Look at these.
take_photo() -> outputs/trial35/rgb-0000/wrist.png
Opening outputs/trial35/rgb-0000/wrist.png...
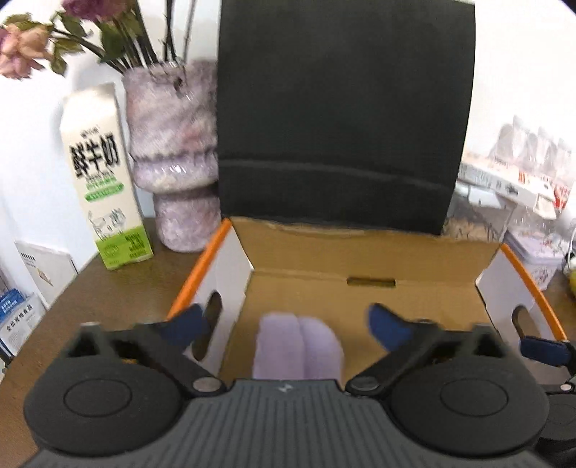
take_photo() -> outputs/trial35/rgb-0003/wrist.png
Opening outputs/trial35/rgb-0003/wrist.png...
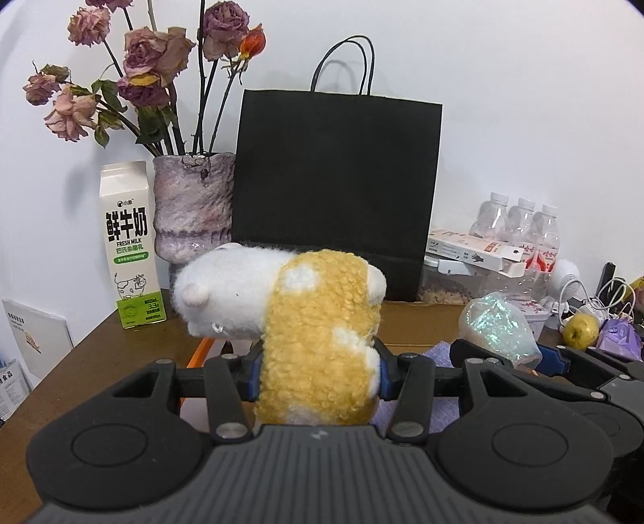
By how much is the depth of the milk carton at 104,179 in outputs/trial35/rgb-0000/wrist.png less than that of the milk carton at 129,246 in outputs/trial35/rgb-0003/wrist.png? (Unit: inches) 3.5
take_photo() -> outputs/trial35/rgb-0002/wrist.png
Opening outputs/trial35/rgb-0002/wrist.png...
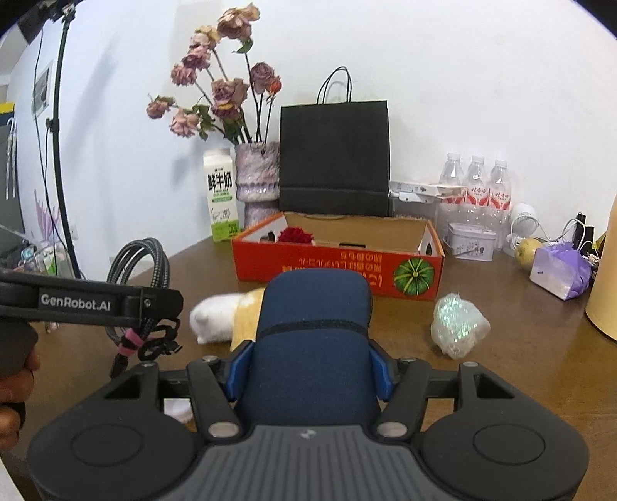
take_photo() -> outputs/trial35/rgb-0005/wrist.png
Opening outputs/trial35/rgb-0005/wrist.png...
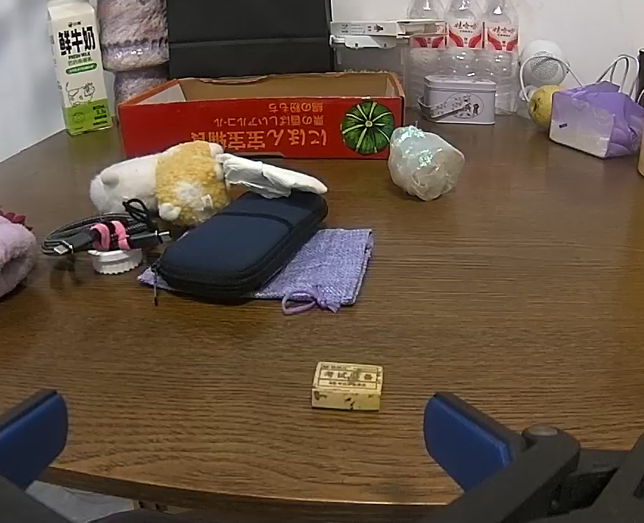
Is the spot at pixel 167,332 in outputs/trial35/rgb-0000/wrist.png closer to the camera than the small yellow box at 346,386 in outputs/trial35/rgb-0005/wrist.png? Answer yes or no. yes
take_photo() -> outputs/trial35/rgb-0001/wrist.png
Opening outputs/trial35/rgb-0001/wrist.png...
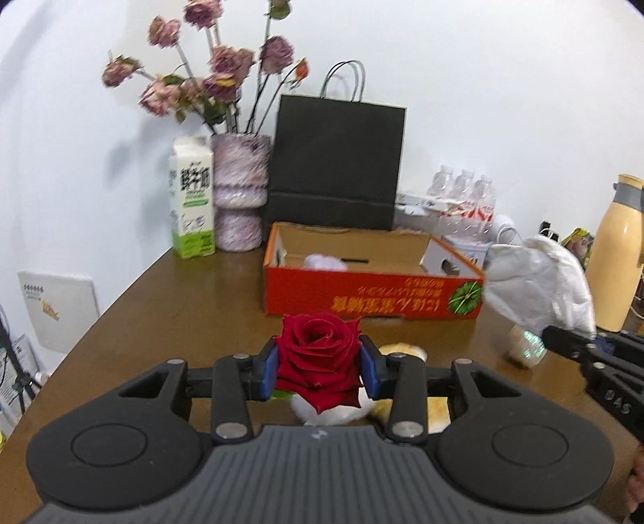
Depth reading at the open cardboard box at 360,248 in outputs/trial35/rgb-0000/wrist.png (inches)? 10.8
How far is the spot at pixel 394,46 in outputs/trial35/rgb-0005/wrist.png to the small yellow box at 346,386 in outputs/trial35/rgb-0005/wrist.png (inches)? 25.1
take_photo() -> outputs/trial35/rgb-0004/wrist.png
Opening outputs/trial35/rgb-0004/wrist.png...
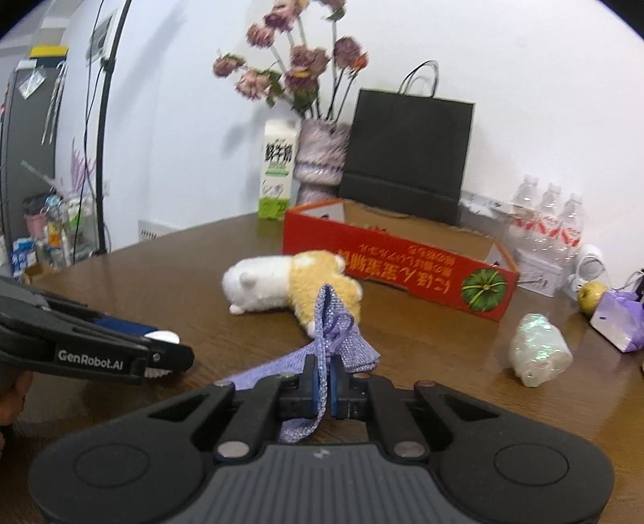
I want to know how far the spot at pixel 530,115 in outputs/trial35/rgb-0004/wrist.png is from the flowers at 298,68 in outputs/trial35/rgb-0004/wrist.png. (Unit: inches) 20.2
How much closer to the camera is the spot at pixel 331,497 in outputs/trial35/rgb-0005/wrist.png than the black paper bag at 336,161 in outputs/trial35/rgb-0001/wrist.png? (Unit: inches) 14.0
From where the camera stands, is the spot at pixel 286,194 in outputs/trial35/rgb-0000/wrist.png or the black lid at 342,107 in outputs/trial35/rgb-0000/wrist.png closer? black lid at 342,107 in outputs/trial35/rgb-0000/wrist.png
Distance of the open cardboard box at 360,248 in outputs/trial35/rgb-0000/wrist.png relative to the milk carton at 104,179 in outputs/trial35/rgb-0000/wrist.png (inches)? 11.6
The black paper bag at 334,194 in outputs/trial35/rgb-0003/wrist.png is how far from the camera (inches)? 13.9
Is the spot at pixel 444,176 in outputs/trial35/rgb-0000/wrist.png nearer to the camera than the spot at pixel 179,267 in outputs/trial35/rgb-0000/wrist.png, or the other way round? spot at pixel 444,176 in outputs/trial35/rgb-0000/wrist.png
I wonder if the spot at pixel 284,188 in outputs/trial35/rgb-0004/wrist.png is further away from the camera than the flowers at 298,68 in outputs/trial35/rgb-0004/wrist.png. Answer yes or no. yes
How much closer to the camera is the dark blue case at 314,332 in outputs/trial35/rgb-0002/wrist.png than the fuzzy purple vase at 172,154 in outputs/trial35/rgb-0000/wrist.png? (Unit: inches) 5.5
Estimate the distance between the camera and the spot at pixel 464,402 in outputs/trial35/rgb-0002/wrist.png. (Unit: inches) 2.5
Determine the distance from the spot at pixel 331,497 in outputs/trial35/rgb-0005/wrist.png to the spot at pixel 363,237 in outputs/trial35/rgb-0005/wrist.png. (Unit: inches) 8.1
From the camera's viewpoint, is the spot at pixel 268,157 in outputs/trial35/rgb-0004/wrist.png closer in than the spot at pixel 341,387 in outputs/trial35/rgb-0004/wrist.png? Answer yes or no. no
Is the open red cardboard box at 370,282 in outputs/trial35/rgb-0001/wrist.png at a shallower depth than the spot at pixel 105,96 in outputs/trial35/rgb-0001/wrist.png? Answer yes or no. yes
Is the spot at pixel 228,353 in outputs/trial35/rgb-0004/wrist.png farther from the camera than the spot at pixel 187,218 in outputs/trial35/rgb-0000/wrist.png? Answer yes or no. no
